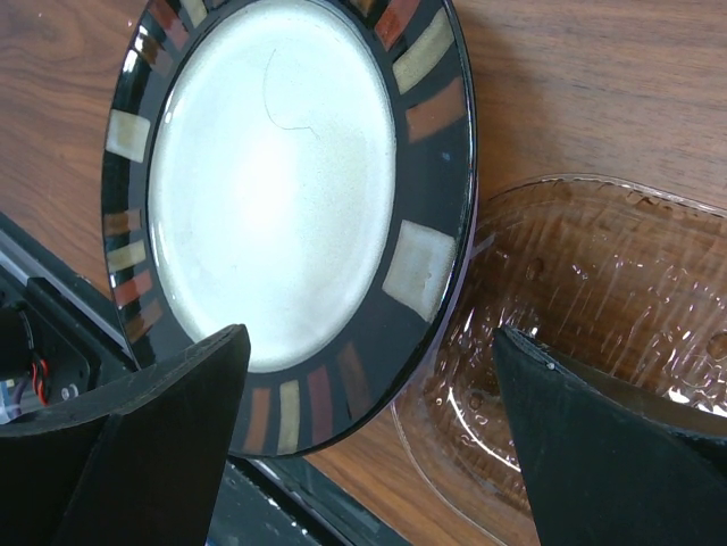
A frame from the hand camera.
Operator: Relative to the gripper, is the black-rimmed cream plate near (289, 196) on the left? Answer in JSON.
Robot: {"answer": true}
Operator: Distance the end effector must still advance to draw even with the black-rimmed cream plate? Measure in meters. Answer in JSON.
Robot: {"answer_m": 0.067}
